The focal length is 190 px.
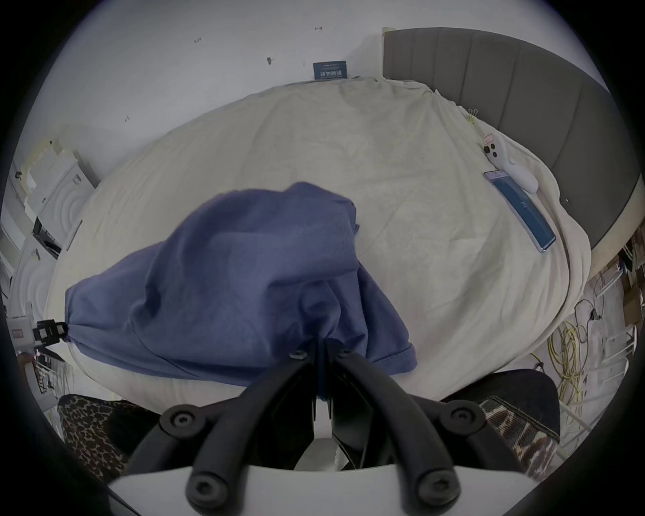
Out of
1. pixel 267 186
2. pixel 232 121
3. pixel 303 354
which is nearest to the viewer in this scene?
pixel 303 354

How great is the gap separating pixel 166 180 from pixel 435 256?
1.619 feet

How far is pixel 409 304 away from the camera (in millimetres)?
146

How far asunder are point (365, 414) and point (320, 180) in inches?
9.10

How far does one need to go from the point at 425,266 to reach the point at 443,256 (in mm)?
25

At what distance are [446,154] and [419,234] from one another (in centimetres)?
18.4

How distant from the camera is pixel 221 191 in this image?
0.241 m

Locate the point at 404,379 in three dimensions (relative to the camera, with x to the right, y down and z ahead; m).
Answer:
(0.065, 0.095, 0.123)

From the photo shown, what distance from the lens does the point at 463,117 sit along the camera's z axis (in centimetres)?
29.0

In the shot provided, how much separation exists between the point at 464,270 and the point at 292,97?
0.646 meters

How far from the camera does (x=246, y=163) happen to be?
0.882ft

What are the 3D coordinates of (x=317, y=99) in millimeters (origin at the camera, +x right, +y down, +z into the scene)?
(-13, -427, 399)

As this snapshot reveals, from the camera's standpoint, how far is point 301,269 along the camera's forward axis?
128mm

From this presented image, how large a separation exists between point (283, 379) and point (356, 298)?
82 mm

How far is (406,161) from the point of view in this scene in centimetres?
23.1

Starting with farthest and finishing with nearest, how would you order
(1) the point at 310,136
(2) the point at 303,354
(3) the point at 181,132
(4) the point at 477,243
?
(3) the point at 181,132 → (1) the point at 310,136 → (4) the point at 477,243 → (2) the point at 303,354

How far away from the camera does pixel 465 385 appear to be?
0.111 meters

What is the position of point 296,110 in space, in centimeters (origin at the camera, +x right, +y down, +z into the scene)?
(-6.5, -35.9, 37.0)

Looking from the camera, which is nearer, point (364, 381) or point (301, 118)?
point (364, 381)

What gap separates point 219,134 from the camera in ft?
1.209

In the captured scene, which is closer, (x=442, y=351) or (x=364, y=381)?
(x=364, y=381)

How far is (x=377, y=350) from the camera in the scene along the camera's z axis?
0.124 meters

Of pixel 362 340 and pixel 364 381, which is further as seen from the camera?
pixel 362 340
